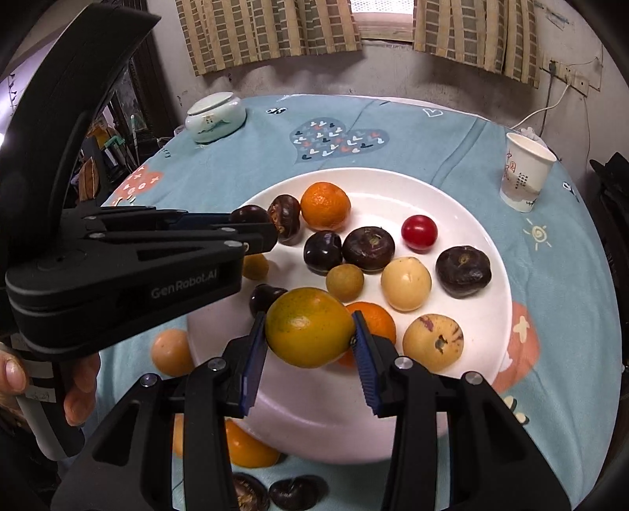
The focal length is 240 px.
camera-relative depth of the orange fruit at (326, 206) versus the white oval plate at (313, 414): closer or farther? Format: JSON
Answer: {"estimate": "farther"}
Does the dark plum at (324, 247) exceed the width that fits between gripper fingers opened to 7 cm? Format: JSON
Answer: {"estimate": false}
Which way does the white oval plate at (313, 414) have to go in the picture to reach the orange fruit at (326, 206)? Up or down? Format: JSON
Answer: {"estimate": "up"}
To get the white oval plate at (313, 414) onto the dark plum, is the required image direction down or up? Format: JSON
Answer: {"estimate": "up"}
